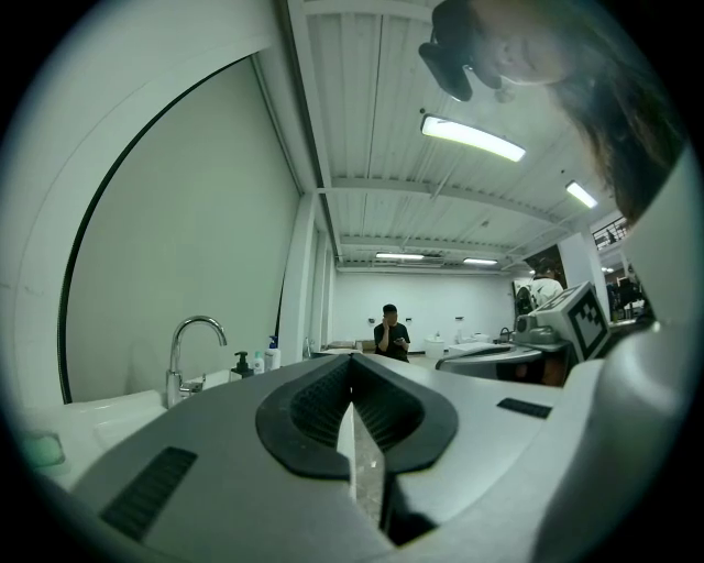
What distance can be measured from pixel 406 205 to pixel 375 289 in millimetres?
2385

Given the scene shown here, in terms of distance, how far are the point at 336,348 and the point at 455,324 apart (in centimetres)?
343.0

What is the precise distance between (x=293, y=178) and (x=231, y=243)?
4.130ft

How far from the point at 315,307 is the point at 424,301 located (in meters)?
3.082

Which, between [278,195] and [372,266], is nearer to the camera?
[278,195]

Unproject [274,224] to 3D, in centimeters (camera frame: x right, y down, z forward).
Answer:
(-66.0, -45.1, 135.7)

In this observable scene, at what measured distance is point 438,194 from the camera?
1995mm

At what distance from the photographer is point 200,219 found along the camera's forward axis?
0.570 m

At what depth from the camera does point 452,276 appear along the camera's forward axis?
436.2 centimetres

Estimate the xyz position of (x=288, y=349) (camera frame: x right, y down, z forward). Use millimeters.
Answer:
(-583, 711, 1470)

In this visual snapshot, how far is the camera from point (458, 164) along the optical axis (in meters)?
1.657

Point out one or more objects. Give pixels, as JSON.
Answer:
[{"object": "chrome faucet", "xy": [173, 387]}]

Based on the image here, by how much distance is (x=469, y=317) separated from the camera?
4.091 meters

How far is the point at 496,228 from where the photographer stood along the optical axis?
2.850m

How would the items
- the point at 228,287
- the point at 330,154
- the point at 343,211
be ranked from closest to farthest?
1. the point at 228,287
2. the point at 330,154
3. the point at 343,211

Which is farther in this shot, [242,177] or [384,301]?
[384,301]

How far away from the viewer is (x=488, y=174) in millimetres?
1679

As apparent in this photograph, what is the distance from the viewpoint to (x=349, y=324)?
4.134 meters
